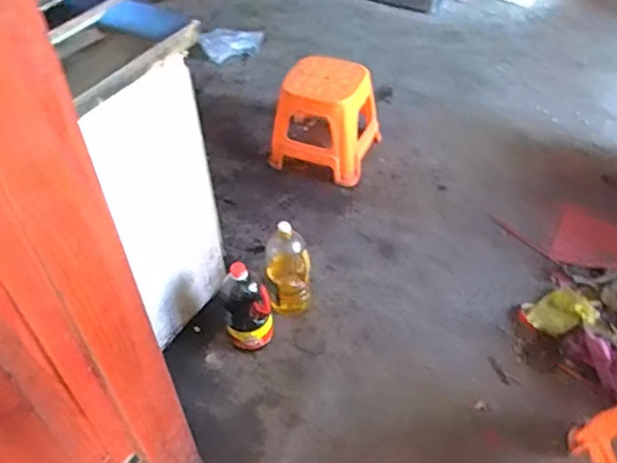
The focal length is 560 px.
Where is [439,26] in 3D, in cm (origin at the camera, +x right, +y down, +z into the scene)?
(58.8, -92.0, 253.7)

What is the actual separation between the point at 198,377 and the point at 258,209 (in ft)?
2.00

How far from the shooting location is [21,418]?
669 mm

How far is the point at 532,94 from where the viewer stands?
218.4 cm

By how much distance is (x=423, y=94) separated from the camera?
86.90 inches

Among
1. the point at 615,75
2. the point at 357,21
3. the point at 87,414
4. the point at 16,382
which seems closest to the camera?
the point at 16,382

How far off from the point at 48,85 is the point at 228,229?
46.99 inches

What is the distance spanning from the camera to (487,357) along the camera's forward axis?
1405 mm

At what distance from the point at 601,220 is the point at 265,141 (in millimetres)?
1091

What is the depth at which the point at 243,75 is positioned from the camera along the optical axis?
7.442 ft

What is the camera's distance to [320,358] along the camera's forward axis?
4.550 feet

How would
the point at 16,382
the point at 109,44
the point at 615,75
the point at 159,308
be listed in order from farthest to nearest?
the point at 615,75 > the point at 159,308 > the point at 109,44 > the point at 16,382

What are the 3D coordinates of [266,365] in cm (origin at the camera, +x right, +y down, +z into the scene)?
(-10.8, 34.2, 144.1)

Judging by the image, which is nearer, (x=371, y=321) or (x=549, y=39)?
(x=371, y=321)

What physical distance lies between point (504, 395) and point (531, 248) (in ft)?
1.58

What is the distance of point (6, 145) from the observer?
0.51 metres

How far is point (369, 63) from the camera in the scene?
2.40 meters

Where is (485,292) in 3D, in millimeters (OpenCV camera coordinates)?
(485, 168, 1542)

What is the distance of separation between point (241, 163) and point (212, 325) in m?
0.68

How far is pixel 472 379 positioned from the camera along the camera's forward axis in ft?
4.45

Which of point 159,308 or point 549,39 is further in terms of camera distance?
point 549,39

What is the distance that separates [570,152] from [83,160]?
176.0cm

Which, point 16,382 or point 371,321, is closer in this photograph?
point 16,382
